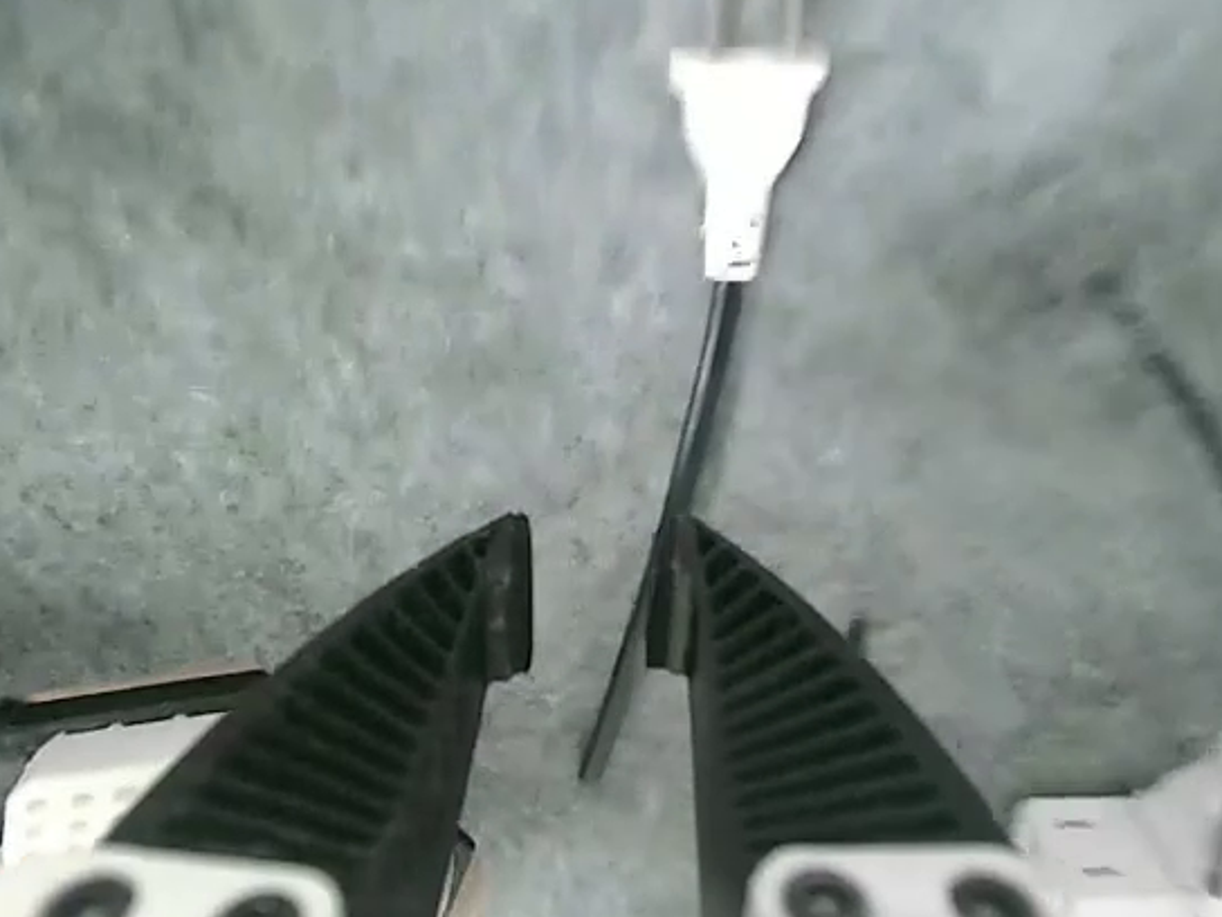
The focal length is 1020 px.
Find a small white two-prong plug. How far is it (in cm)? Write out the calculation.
Pixel: (744, 97)
Endpoints: (672, 89), (803, 136)
Size in pixels = sqrt((803 - 672)**2 + (136 - 89)**2) = 139 px
True size ~ 2.3 cm
Distance from the camera = focal length * true size / size in pixels = 1020 * 2.3 / 139 = 16.9 cm
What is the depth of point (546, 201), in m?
0.17
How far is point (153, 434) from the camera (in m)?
0.20
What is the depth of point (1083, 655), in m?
0.22
